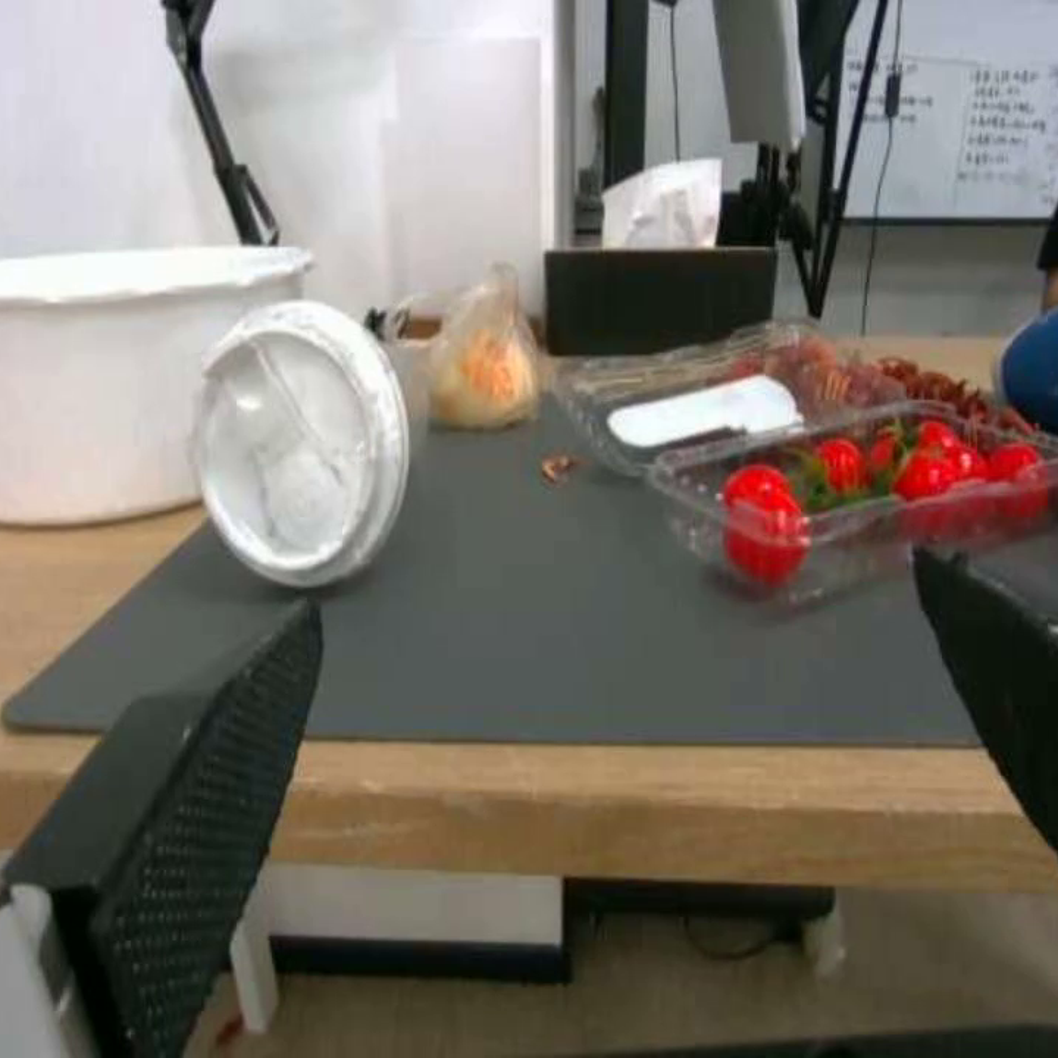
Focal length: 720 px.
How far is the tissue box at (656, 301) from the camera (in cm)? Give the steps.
Physical size ≈ 22.7 cm
Edges: (545, 303), (773, 300)
Apparent size = √((773 - 545)² + (303 - 300)²) = 228 px
Depth = focal length × physical size / apparent size = 720 × 22.7 / 228 = 71.7 cm
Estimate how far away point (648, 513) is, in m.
0.370
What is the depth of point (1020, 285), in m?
2.663
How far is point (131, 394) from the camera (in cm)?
35.6
